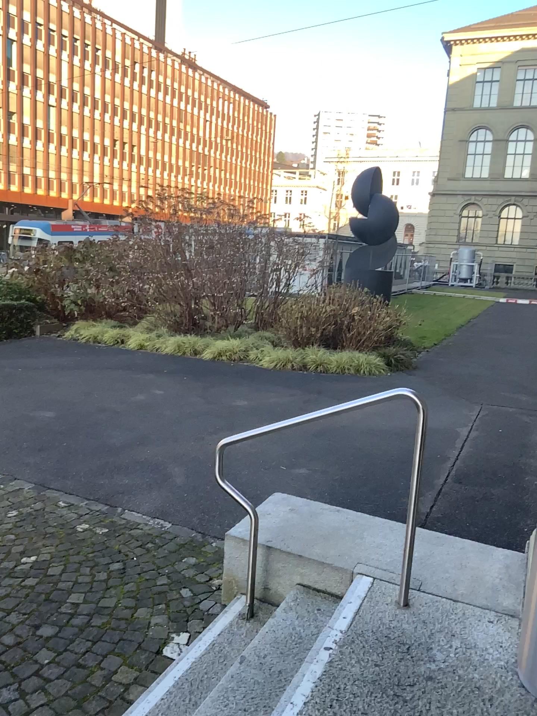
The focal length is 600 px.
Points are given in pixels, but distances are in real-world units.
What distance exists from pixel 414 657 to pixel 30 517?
2885 millimetres

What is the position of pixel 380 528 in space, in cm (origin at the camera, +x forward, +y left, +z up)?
(340, -65, -102)

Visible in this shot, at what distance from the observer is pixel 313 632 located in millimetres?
2627

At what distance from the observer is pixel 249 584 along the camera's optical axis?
10.2ft

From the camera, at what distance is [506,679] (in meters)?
2.23

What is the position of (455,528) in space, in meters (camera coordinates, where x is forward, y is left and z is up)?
(4.45, -1.41, -1.33)

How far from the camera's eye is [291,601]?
2.92 m

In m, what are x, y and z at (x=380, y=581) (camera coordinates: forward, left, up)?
(2.86, -0.54, -1.11)

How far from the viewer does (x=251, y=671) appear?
2.41m

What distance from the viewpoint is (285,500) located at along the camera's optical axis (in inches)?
146

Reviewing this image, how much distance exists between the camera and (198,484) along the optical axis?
4.89m

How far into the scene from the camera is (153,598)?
10.8 ft

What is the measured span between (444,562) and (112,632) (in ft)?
5.68

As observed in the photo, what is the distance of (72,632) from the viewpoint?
2980 mm
